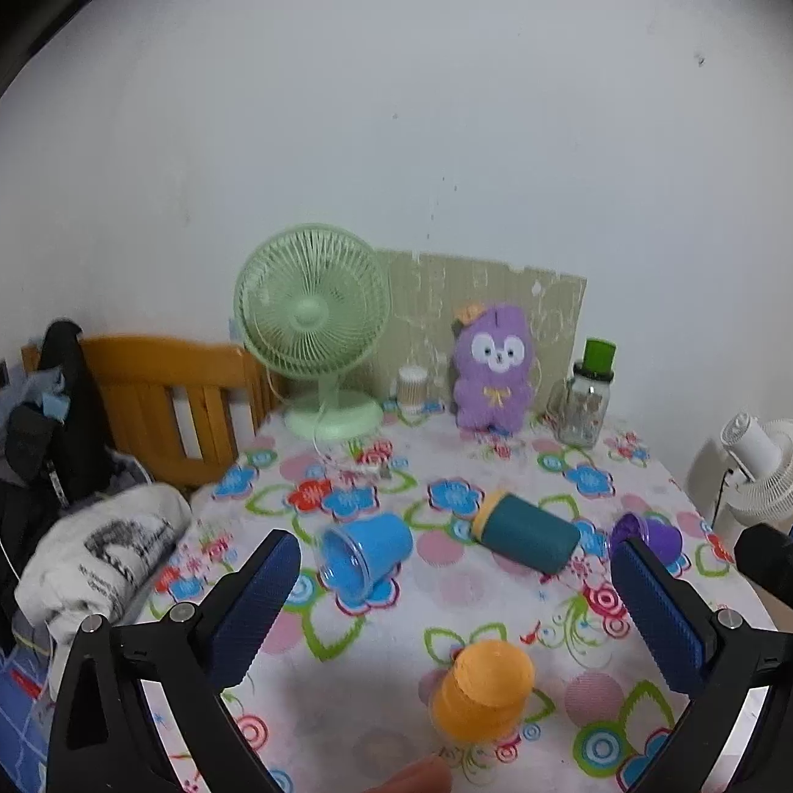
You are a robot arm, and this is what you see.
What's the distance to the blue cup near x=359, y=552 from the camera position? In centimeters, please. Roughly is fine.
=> 30 cm
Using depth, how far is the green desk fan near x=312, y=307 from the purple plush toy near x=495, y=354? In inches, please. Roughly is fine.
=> 12 in
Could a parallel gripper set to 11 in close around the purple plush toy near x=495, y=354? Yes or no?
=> Yes
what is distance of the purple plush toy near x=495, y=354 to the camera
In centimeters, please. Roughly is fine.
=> 62 cm
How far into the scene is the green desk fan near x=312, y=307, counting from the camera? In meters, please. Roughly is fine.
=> 0.43 m
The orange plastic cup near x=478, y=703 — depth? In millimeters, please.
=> 180 mm
